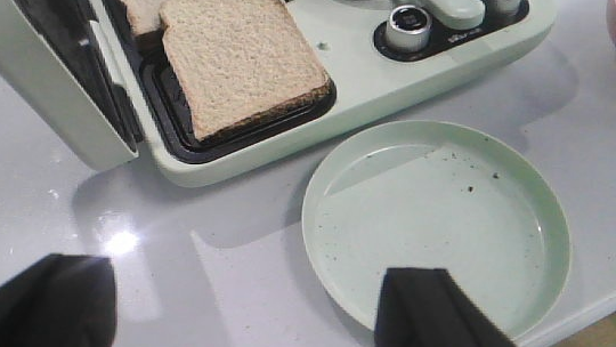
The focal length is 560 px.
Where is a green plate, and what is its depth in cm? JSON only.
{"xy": [412, 194], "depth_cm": 43.1}
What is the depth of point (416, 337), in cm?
9.1
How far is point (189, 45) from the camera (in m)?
0.424
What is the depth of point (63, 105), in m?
0.296
